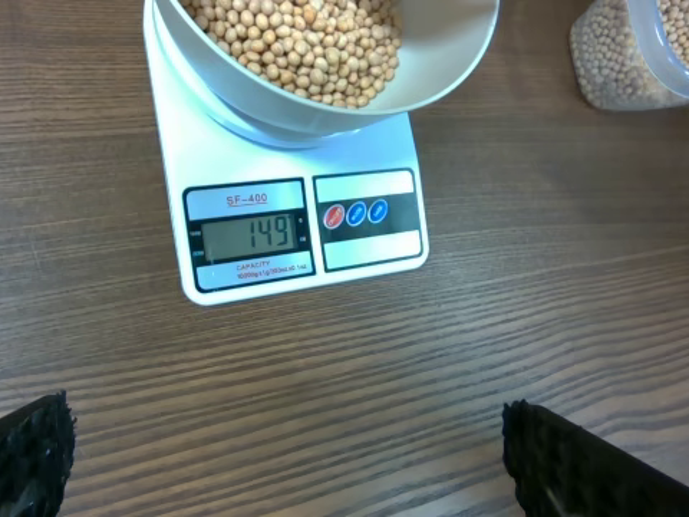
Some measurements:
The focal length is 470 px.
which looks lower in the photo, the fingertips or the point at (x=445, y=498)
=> The point at (x=445, y=498).
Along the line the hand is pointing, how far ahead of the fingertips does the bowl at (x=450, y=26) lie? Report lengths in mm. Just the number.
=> 198
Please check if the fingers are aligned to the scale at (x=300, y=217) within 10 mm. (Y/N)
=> N.
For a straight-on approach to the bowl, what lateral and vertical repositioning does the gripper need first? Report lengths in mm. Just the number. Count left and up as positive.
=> [-78, 75]
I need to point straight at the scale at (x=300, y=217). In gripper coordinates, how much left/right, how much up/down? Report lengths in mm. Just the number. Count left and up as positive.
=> [-1, -22]
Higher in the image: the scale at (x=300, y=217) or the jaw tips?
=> The scale at (x=300, y=217).
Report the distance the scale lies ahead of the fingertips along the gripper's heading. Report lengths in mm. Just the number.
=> 176
